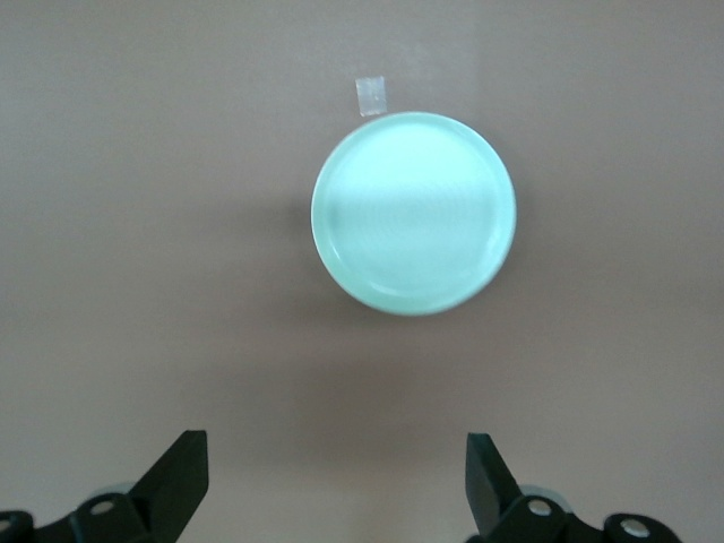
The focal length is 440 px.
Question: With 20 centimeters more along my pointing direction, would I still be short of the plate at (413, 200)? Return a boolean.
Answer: true

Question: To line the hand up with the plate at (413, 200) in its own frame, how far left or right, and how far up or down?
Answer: It's 2.1 inches to the right and 4.3 inches up in the gripper's frame.

